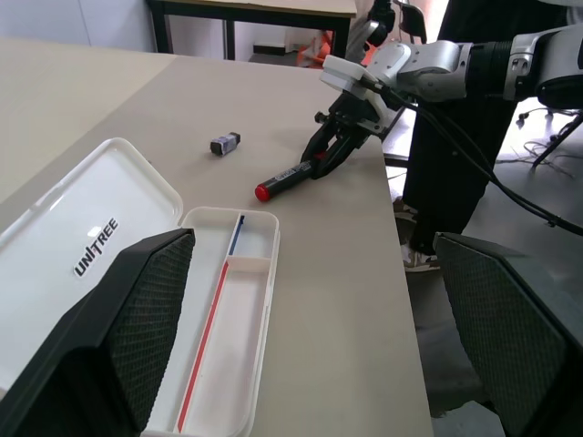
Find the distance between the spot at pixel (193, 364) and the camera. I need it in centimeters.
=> about 22.3 centimeters
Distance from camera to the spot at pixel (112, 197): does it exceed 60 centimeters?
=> no
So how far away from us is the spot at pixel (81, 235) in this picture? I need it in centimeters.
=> about 23.4 centimeters
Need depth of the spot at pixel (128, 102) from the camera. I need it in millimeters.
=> about 550 millimeters
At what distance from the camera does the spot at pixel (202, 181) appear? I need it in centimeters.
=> about 39.6 centimeters
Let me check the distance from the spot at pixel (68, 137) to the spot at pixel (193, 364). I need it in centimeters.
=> about 37.8 centimeters
